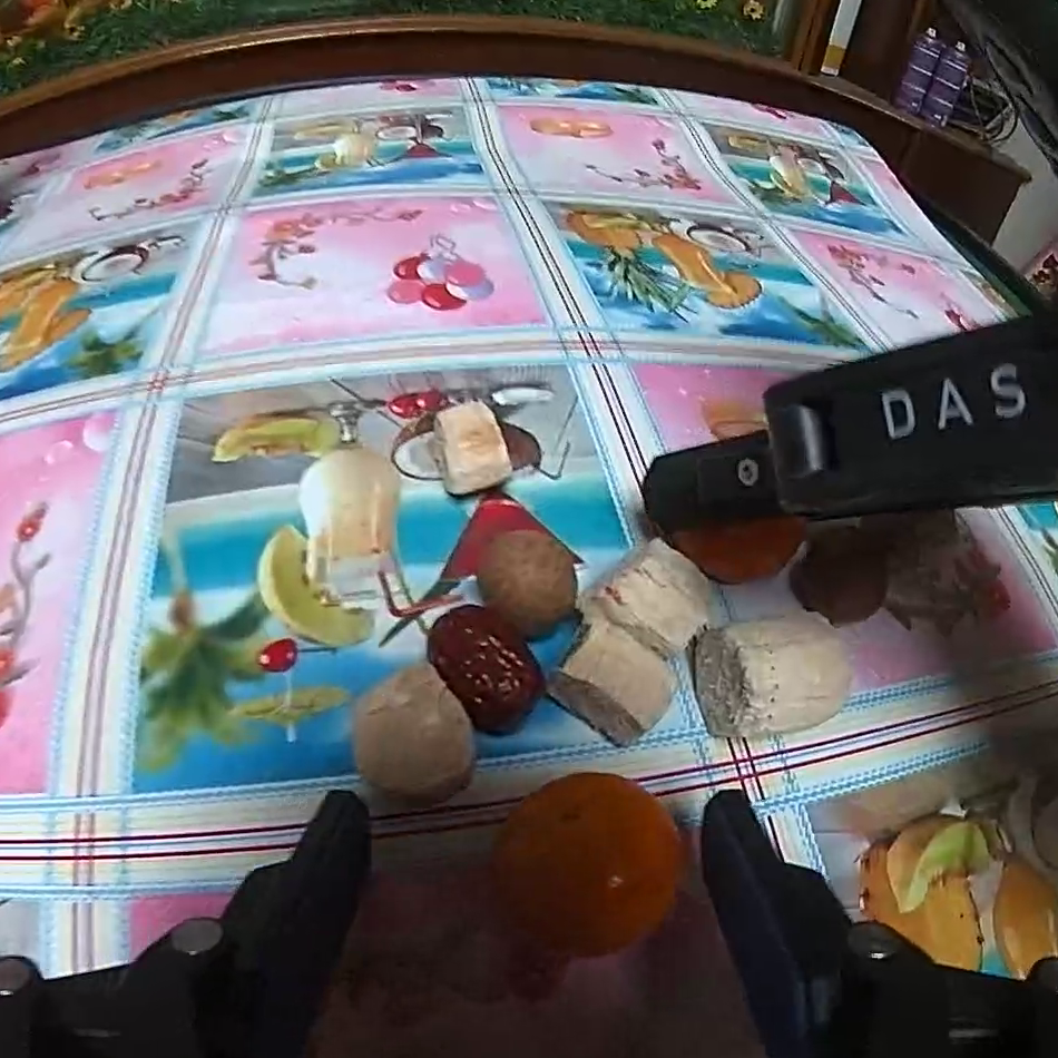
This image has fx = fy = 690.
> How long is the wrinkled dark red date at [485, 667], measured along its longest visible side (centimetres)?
3 cm
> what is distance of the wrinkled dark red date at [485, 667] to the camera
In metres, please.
0.13 m
